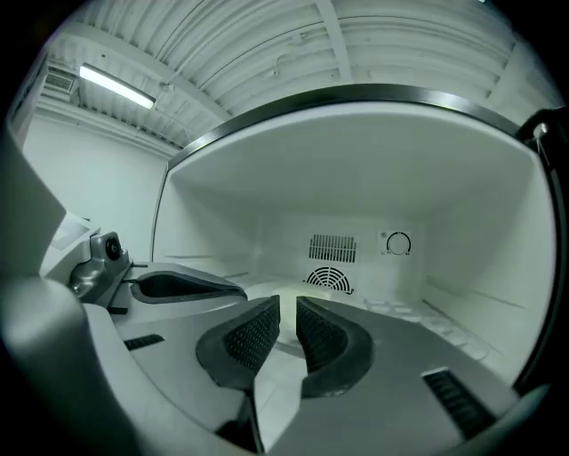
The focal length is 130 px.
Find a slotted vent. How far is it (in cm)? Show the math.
Position in the image: (326, 248)
Endpoints: (310, 246), (356, 250)
Size in pixels = sqrt((356 - 310)^2 + (250 - 246)^2) = 46 px
Real size: about 9.3 cm
Depth = focal length * real size / size in pixels = 130 * 9.3 / 46 = 26.3 cm
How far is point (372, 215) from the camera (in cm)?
22.6
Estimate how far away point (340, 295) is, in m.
0.236
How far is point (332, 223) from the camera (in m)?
0.263
